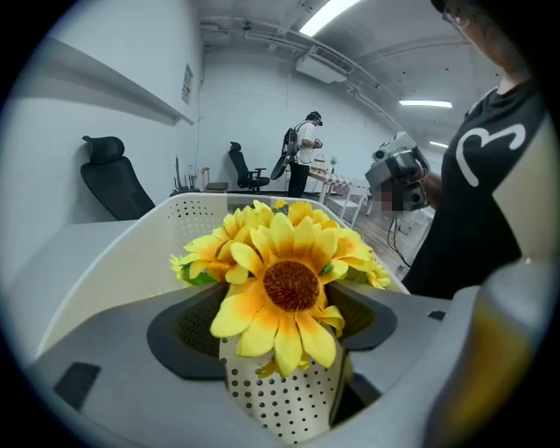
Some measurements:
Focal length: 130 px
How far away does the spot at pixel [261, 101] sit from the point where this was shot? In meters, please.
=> 2.01
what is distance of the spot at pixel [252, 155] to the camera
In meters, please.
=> 2.50
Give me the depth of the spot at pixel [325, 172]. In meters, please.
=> 2.15
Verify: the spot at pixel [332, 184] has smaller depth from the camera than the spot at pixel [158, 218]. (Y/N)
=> N
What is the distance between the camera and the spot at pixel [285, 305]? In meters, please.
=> 0.08
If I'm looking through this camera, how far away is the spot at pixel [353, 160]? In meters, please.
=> 3.35
